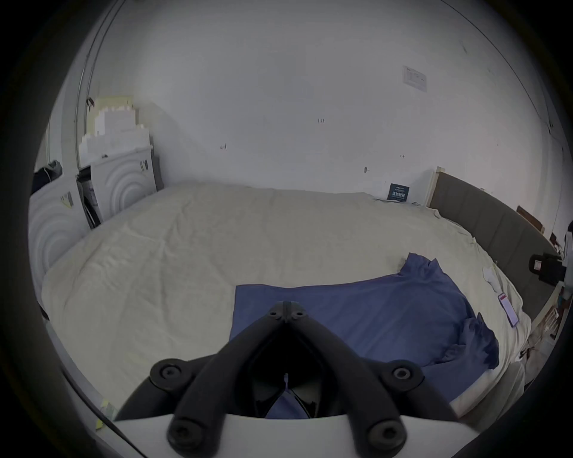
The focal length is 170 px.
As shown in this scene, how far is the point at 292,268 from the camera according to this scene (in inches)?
16.99

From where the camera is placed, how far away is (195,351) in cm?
22.0

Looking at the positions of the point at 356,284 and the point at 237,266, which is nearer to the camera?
the point at 356,284

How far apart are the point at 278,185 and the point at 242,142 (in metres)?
0.390

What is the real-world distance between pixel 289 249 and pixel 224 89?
112.5 centimetres

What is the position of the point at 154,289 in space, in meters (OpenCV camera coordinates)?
(-0.324, 0.147, 0.314)

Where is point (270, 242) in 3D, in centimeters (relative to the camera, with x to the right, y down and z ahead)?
(-5.3, 4.0, 52.3)

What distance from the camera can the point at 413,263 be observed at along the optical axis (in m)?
0.432

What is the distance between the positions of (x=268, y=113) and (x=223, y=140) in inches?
13.96

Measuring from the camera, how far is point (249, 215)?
0.675 metres

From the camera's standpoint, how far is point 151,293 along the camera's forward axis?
303 millimetres

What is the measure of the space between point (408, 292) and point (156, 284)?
2.138 feet

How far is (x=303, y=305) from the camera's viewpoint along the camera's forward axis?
0.334 m

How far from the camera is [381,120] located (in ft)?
2.776

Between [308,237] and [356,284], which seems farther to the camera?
[308,237]

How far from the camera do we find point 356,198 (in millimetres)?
974

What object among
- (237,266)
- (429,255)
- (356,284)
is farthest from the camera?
(429,255)

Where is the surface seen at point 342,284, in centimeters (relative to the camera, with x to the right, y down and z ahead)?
(13.5, 13.5, 38.6)

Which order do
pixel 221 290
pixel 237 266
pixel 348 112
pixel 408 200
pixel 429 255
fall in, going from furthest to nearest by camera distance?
pixel 408 200 → pixel 348 112 → pixel 429 255 → pixel 237 266 → pixel 221 290

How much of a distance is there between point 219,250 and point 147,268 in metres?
0.227

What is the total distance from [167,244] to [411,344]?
28.29 inches

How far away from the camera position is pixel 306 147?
997mm
